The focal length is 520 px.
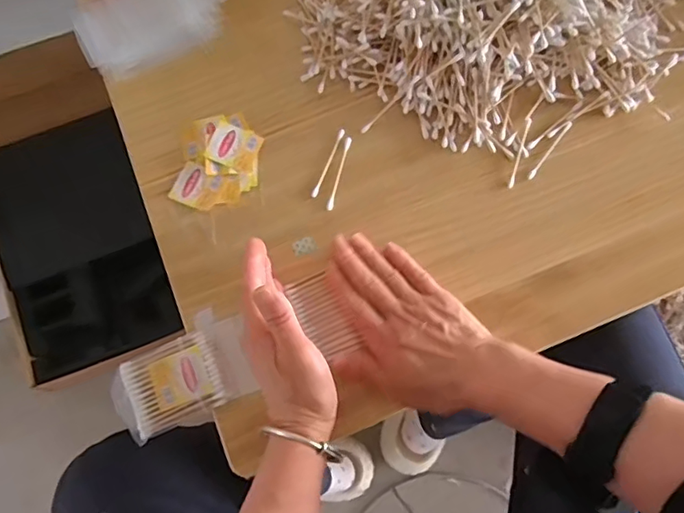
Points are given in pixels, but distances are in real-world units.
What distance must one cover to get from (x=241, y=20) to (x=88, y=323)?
770mm

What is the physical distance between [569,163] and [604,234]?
7.5 cm

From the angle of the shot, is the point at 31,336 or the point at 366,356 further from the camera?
the point at 31,336

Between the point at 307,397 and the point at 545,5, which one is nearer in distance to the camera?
the point at 307,397

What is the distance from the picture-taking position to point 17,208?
3.432ft

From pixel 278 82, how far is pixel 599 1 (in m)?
0.321

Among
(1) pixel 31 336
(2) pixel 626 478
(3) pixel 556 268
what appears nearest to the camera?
(2) pixel 626 478

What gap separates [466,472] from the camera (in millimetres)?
953

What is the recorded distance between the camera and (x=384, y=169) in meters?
0.497

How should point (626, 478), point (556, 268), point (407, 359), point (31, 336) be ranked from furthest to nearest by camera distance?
1. point (31, 336)
2. point (556, 268)
3. point (407, 359)
4. point (626, 478)

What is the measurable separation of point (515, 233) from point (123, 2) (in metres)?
0.451

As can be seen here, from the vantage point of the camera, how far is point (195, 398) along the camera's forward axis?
42.4 cm

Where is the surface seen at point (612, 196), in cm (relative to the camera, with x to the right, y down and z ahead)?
(25.7, -5.7, 49.4)

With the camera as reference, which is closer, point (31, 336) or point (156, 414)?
point (156, 414)

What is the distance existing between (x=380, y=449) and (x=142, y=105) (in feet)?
2.359

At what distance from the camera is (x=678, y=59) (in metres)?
0.529

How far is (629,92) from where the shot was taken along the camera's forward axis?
0.516 metres

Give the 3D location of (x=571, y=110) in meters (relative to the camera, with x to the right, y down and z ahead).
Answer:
(0.228, -0.145, 0.515)

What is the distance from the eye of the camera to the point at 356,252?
1.482 feet

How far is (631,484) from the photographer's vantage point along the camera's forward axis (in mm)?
316

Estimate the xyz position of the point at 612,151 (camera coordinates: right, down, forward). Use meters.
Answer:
(0.262, -0.101, 0.503)

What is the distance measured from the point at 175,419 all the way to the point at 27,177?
832 mm

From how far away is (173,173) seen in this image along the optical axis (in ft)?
1.612
